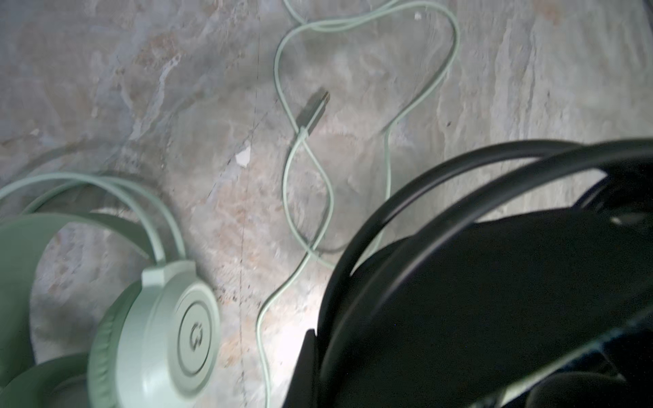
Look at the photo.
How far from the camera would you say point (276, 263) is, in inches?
9.8in
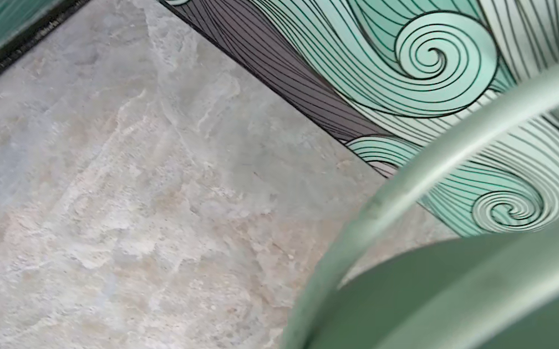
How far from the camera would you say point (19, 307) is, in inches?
13.6in
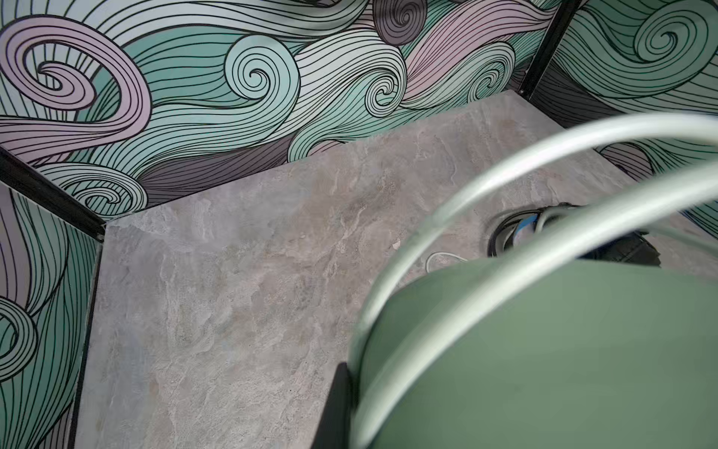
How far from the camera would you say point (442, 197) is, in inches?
22.0in
